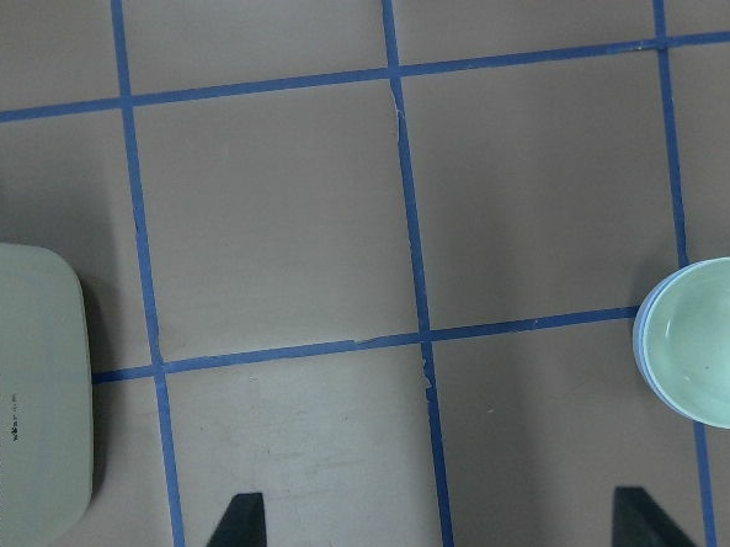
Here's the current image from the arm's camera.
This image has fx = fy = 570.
How far is it, along the gripper's heading, from the fingertips to the bowl near [709, 323]? Something like 35.5 centimeters.
For the bowl near [709, 323], what's the left/right correction for the gripper? About 27.5 centimeters to the right, I think.
